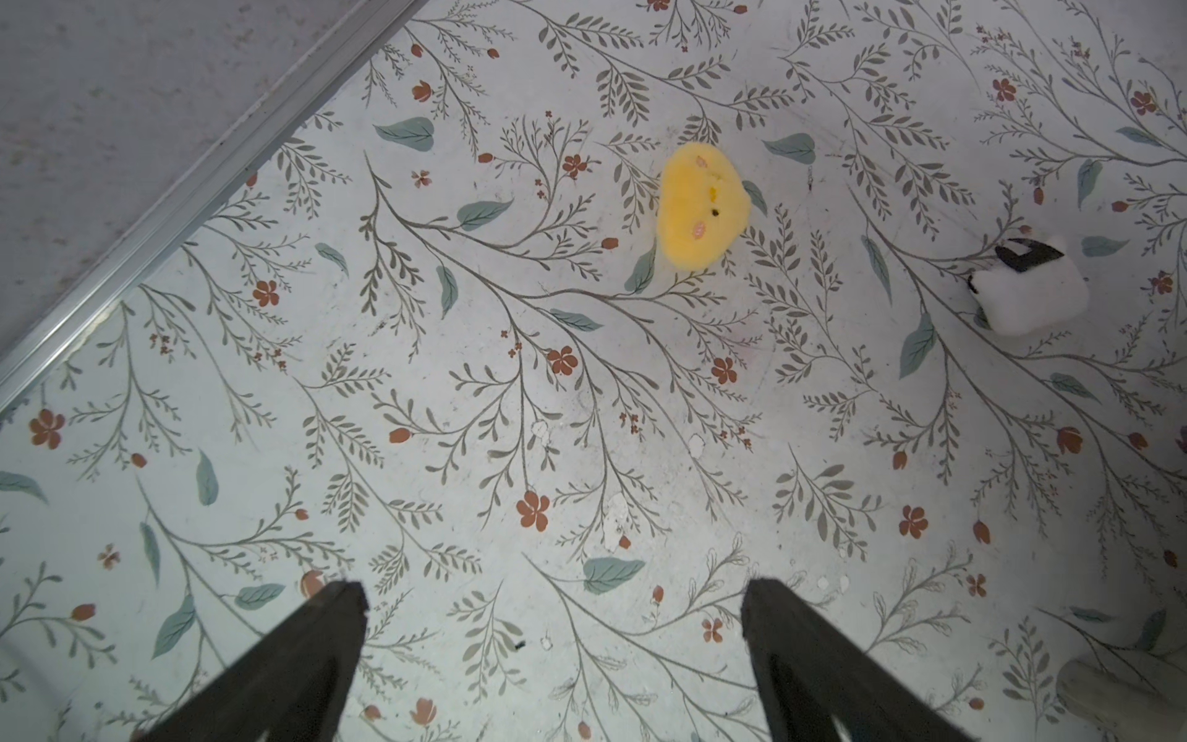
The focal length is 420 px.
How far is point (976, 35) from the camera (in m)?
0.26
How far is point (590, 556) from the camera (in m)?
0.21
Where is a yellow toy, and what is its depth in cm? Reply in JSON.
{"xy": [702, 194], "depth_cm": 20.9}
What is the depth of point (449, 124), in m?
0.24
